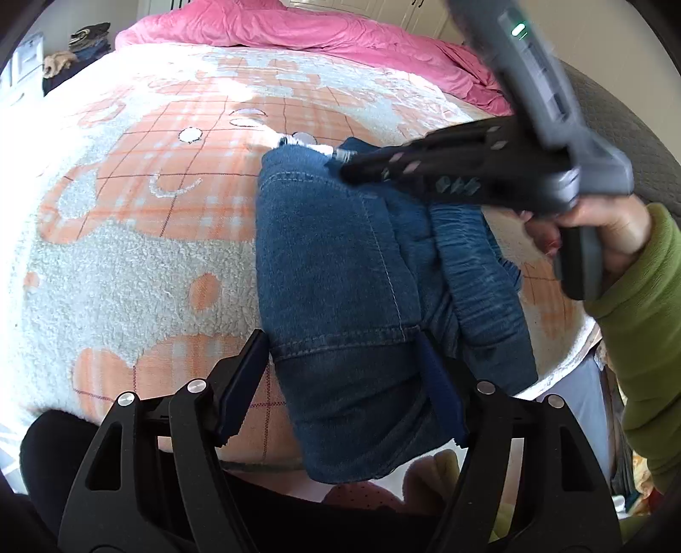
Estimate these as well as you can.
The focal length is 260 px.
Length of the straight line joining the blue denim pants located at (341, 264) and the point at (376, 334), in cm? 3
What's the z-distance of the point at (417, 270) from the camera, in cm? 12
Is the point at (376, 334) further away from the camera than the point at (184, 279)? Nope.
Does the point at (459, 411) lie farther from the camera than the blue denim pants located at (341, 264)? Nope.
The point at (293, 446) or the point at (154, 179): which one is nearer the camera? point at (293, 446)
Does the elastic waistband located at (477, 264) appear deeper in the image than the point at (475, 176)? Yep.
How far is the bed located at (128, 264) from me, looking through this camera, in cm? 12
